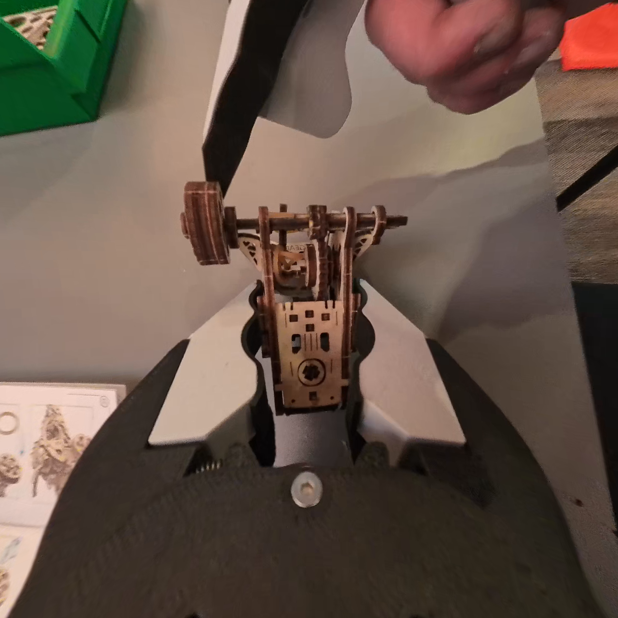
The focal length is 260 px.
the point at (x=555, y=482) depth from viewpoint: 12.7 cm.
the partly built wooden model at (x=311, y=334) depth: 11.8 cm.
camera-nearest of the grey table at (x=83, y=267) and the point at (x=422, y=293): The point at (x=422, y=293).
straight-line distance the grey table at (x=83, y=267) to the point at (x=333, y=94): 21.8 cm.
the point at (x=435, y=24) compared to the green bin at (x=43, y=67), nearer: The point at (x=435, y=24).
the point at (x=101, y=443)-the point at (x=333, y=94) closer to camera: The point at (x=101, y=443).
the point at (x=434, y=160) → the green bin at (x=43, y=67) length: 29.9 cm.
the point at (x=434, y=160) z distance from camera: 18.2 cm.
